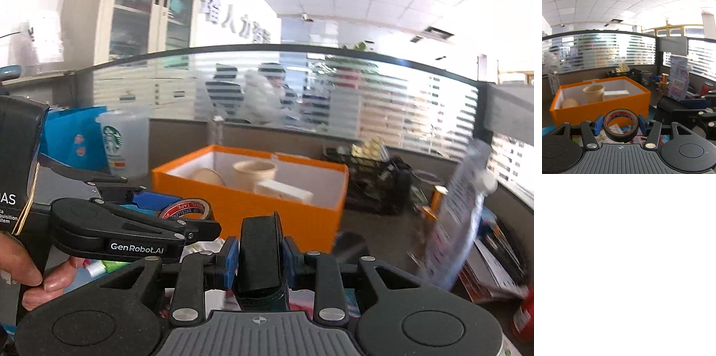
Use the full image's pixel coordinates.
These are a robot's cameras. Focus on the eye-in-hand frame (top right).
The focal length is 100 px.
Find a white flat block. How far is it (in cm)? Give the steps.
Pixel: (616, 94)
Edges: (603, 96), (629, 94)
Size in pixels = √((629 − 603)² + (96 − 94)²) = 26 px
Real size ≈ 8.1 cm
Depth = focal length × real size / size in pixels = 100 × 8.1 / 26 = 31.2 cm
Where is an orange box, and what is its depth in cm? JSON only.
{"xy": [600, 108], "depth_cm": 23.8}
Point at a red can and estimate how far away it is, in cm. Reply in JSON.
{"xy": [706, 88], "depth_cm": 34.6}
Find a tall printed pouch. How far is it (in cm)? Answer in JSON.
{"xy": [679, 79], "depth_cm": 33.4}
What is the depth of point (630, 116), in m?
0.14
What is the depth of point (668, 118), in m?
0.15
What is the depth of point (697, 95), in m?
0.41
